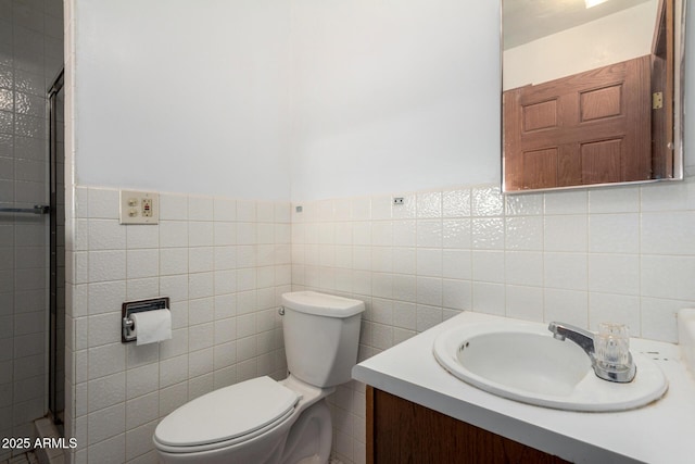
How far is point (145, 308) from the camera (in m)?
1.077
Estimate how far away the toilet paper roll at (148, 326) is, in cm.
109.4
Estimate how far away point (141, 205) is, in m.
1.117
